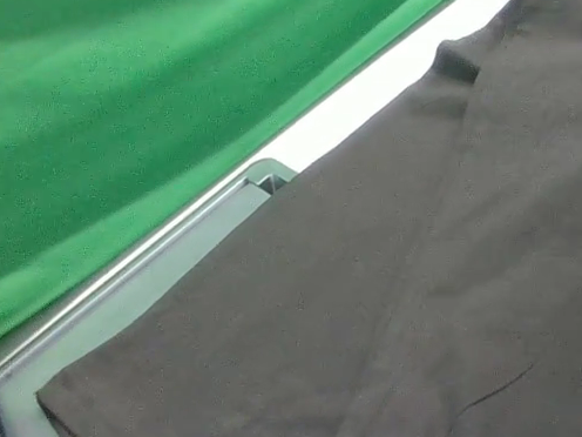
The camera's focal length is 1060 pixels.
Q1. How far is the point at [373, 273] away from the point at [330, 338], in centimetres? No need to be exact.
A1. Estimated: 5 cm.

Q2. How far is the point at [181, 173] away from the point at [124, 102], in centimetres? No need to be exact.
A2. Estimated: 6 cm.

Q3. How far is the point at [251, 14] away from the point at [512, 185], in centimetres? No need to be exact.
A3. Estimated: 19 cm.

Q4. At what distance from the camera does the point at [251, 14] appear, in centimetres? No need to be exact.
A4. The camera is 64 cm from the point at [251, 14].

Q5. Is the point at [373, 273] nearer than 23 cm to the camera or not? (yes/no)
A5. No.

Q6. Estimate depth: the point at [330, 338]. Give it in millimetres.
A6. 534 mm, roughly.

